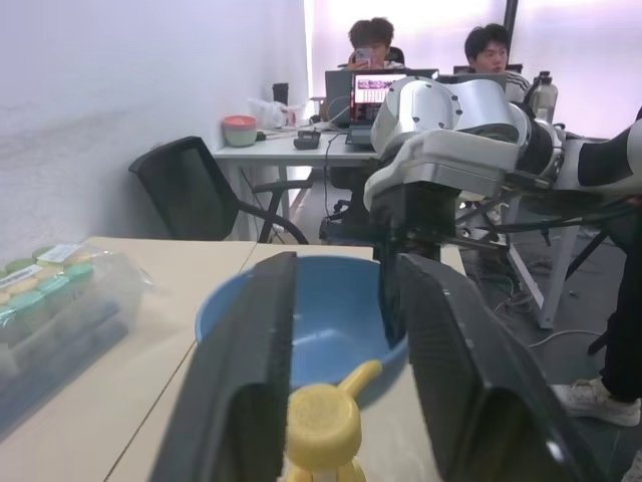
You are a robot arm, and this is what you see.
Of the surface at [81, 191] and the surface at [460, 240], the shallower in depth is the surface at [460, 240].
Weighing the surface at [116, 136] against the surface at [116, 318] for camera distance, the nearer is the surface at [116, 318].
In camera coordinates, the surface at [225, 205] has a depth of 1.300 m.
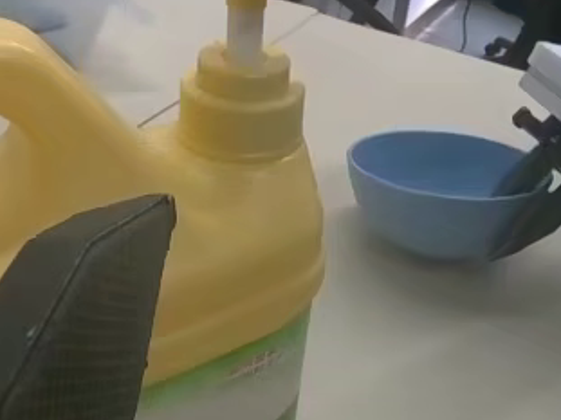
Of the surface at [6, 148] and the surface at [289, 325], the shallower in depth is the surface at [6, 148].
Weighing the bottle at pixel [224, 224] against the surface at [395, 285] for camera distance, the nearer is the bottle at pixel [224, 224].
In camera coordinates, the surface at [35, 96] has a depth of 0.145 m.
